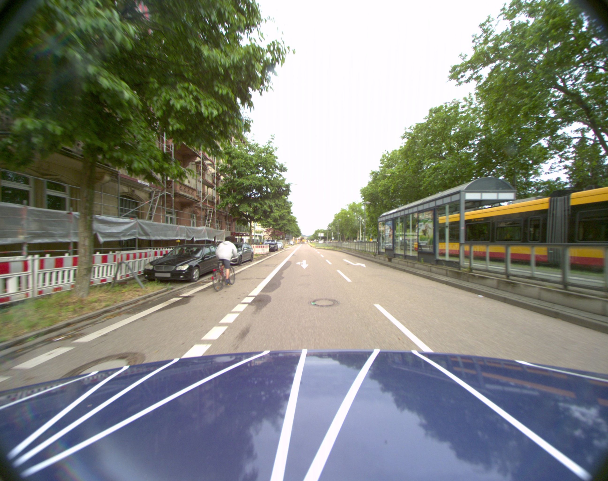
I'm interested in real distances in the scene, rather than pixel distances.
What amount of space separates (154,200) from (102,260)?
24.8ft

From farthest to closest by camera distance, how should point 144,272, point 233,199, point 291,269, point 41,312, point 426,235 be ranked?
point 233,199
point 291,269
point 426,235
point 144,272
point 41,312

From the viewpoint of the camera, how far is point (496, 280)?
5774 millimetres

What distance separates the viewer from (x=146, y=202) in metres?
12.2

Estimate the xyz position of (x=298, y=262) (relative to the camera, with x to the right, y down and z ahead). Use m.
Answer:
(-0.53, 1.50, 16.56)

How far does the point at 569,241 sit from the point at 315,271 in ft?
35.3

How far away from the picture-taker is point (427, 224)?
360 inches

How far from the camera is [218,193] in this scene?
1911 centimetres

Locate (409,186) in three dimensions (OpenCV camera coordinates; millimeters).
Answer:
(14618, -7821, 29794)

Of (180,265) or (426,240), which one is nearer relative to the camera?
(180,265)

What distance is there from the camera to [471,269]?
260 inches

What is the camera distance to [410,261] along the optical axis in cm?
1071

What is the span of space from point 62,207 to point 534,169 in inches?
1537

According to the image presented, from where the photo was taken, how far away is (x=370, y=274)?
9.81 m

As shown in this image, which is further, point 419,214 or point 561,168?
point 561,168

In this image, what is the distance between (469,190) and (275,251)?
2479cm

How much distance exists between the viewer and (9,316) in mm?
4297

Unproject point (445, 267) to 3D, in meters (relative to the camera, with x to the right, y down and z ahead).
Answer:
(5.22, 0.90, 7.97)

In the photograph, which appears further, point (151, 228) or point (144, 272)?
point (151, 228)

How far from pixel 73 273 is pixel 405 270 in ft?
36.3

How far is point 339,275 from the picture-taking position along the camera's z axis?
9811 mm

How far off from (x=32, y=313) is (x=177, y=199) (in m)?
10.4

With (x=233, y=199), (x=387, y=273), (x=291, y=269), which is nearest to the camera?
(x=387, y=273)
